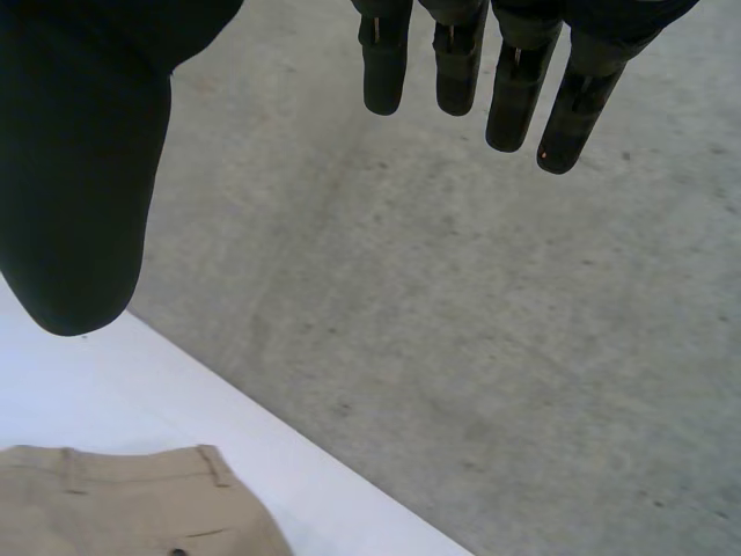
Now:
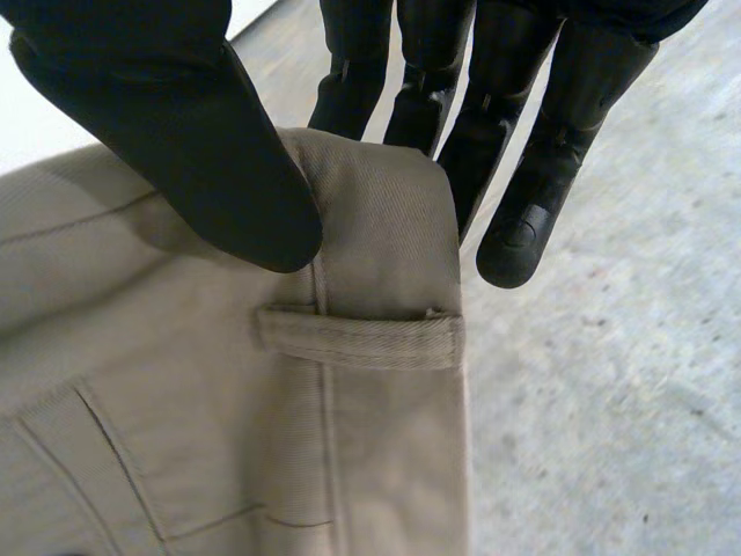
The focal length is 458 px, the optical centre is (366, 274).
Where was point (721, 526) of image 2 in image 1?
[597, 229]
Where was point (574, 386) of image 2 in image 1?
[487, 165]
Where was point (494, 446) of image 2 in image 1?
[439, 226]
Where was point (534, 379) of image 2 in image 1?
[457, 169]
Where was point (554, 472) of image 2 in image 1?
[483, 230]
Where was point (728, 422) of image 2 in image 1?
[598, 157]
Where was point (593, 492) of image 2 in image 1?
[512, 236]
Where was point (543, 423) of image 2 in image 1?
[470, 199]
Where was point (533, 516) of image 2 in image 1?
[474, 264]
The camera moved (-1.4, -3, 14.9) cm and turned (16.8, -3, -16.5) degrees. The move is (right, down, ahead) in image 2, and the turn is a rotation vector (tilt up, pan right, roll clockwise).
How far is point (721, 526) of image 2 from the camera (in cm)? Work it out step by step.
Match in image 1: (597, 229)
Lens distortion: small
Corrected for the turn = (597, 229) rotated by (-16.8, 3, 16.5) degrees = (620, 440)
Parallax in x = 620 - 721 = -101 px
Pixels from centre = 620 - 366 = 254 px
Depth = (focal length × move right - pixels from centre × move ahead) / parallax = (458 × (-1.4) - 254 × 14.9) / (-101) = (-641.2 - 3784.6) / (-101) = -4425.8 / (-101) = 43.8 cm
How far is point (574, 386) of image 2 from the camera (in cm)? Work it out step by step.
Match in image 1: (487, 165)
Lens distortion: small
Corrected for the turn = (487, 165) rotated by (-16.8, 3, 16.5) degrees = (518, 341)
Parallax in x = 518 - 574 = -56 px
Pixels from centre = 518 - 366 = 152 px
Depth = (focal length × move right - pixels from centre × move ahead) / parallax = (458 × (-1.4) - 152 × 14.9) / (-56) = (-641.2 - 2264.8) / (-56) = -2906 / (-56) = 51.9 cm
